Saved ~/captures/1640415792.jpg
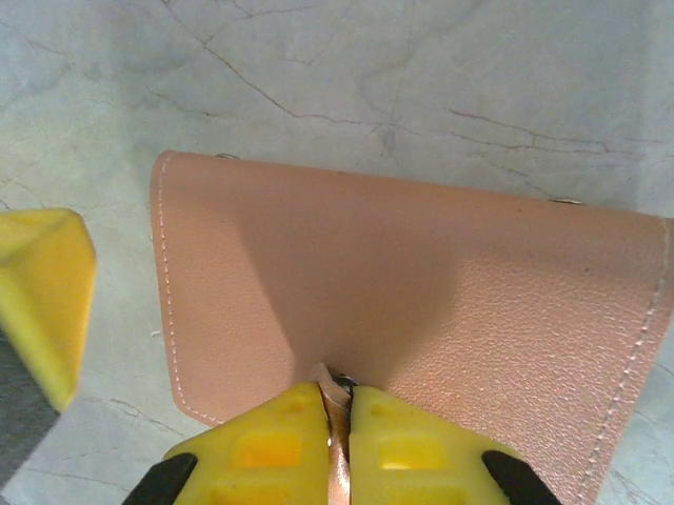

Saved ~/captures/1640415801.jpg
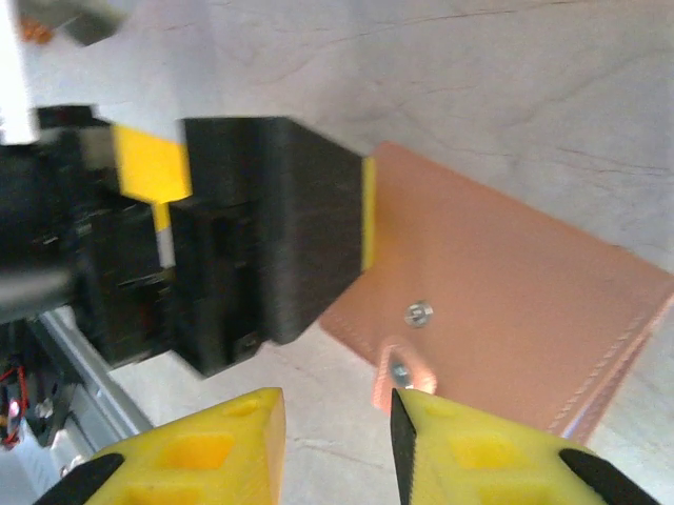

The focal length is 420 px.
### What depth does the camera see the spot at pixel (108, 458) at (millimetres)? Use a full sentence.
The distance between the lens and the spot at pixel (108, 458) is 62 mm.

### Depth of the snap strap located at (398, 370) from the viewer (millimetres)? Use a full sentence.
The snap strap located at (398, 370) appears at a camera distance of 137 mm.

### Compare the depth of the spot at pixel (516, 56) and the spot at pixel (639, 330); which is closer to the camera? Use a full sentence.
Comparing how far the spot at pixel (516, 56) and the spot at pixel (639, 330) are from the camera, the nearer is the spot at pixel (639, 330).

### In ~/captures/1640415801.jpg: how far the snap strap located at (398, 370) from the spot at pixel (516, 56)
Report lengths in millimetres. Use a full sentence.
Measured in 3D, the distance from the snap strap located at (398, 370) to the spot at pixel (516, 56) is 116 mm.

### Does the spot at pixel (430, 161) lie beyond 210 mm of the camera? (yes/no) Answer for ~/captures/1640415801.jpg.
No

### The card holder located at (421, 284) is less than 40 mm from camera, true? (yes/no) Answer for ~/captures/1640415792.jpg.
No

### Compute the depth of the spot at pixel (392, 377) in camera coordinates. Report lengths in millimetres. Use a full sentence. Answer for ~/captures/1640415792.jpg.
The spot at pixel (392, 377) is at a depth of 94 mm.

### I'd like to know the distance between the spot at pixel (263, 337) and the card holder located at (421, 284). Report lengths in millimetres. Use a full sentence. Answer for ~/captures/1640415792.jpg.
The real-world distance between the spot at pixel (263, 337) and the card holder located at (421, 284) is approximately 43 mm.

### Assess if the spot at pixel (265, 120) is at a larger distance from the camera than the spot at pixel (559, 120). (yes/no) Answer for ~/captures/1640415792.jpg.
Yes

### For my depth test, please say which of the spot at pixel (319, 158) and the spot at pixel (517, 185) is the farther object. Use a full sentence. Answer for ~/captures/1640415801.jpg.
Checking the spot at pixel (319, 158) against the spot at pixel (517, 185), the farther from the camera turns out to be the spot at pixel (517, 185).

